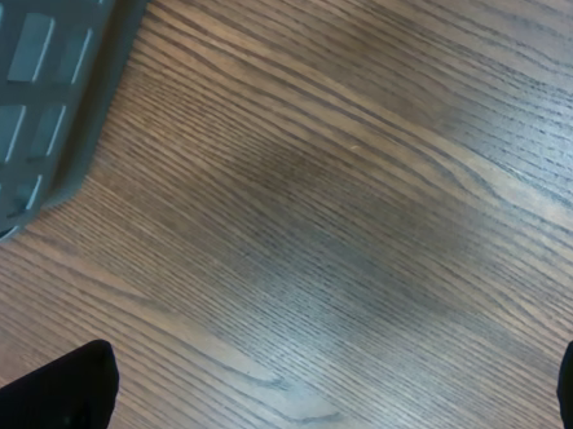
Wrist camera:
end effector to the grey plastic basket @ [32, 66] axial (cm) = 11.6
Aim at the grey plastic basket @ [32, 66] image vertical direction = up
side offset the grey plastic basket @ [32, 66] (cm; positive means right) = -12.7
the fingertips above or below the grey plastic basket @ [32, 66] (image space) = below
